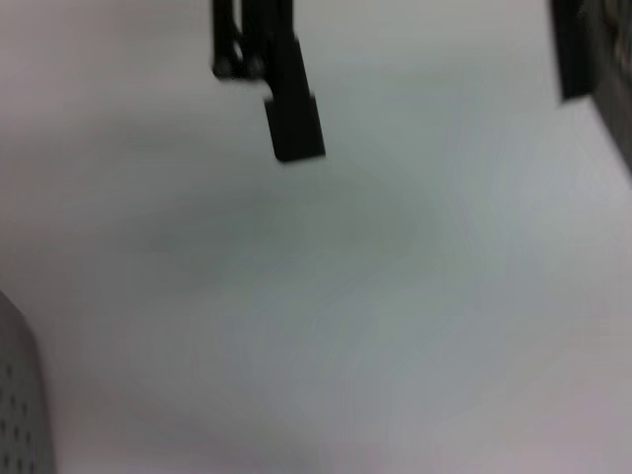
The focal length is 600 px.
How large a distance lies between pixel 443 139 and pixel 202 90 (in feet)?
0.430

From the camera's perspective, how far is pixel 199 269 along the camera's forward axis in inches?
10.91

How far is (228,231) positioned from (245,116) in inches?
2.72

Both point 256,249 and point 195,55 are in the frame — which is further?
point 195,55

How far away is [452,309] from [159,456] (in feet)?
0.460

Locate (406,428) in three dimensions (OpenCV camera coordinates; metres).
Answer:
(0.040, 0.078, 0.250)

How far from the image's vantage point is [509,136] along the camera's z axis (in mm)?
323

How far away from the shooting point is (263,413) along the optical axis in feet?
0.818

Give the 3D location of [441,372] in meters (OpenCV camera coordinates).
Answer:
(0.057, 0.057, 0.261)

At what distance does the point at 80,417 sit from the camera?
244 mm

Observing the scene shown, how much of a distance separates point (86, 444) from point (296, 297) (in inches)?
4.11

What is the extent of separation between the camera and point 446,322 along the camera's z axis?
272 millimetres

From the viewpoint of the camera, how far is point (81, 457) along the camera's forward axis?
0.237m

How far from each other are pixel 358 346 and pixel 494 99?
0.164m

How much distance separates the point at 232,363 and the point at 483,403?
108mm

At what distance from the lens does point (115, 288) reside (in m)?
0.270

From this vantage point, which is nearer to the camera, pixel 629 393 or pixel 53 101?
pixel 629 393

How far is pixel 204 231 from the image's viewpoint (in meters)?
0.286

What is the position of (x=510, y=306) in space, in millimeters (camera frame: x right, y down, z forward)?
(92, 30, 277)

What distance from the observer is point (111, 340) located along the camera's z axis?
259mm
